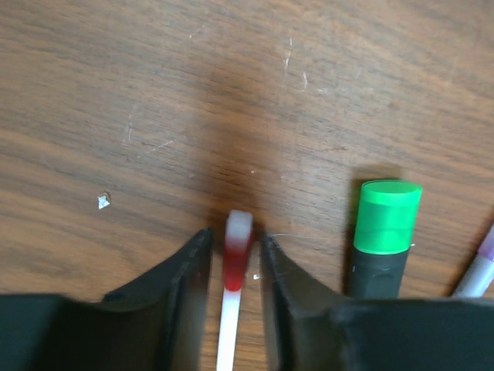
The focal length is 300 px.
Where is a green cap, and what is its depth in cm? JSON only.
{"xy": [388, 208], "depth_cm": 13.2}
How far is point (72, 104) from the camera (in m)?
0.13
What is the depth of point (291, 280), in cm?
8.6
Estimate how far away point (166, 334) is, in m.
0.06
